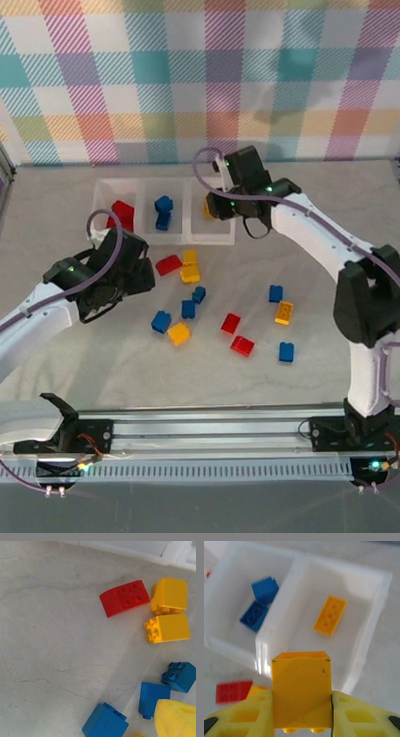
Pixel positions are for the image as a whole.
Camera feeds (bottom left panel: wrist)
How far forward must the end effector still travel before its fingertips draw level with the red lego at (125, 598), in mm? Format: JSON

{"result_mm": 184}

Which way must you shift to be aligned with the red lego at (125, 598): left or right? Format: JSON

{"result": "right"}

